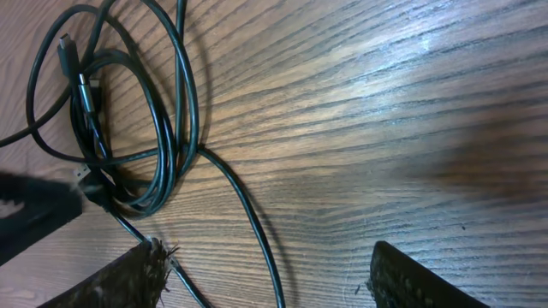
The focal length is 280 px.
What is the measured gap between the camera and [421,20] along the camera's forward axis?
0.11 m

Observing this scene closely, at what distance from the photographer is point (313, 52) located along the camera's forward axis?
0.423 feet

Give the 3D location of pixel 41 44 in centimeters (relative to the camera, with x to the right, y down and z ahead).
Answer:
(-19.8, -9.3, 23.7)

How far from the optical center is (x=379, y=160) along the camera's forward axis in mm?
124

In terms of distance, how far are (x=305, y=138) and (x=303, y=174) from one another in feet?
0.06

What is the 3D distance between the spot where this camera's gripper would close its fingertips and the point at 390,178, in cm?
6.5

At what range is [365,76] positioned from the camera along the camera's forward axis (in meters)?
0.12

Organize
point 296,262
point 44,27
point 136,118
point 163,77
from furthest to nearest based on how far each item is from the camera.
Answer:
point 44,27 → point 136,118 → point 163,77 → point 296,262

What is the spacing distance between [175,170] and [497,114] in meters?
0.17

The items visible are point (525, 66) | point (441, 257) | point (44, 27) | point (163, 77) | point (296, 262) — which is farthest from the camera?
point (44, 27)

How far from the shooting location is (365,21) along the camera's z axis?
0.12m

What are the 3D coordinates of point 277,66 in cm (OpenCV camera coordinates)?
(0.3, -4.3, 13.9)

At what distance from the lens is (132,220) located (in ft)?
0.77

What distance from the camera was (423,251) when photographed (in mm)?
123

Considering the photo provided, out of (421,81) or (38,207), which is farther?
(38,207)

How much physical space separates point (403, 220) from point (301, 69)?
0.08 meters

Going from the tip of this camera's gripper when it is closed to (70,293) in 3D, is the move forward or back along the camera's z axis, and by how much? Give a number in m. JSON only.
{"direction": "back", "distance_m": 0.036}

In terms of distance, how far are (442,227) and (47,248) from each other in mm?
435

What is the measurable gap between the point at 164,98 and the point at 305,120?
0.10 meters

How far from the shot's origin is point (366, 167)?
0.13m

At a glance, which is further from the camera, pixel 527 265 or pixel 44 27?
pixel 44 27

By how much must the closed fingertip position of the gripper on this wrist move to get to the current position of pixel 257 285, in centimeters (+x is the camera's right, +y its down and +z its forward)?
(-0.9, 5.1, 8.4)

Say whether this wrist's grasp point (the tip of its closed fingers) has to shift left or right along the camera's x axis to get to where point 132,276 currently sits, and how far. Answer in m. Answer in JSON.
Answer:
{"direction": "left", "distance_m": 0.036}

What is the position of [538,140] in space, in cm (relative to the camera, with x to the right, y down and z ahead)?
(9.3, -0.4, 9.6)

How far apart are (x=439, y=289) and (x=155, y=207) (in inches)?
7.38

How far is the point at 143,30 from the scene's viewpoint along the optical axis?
0.595ft
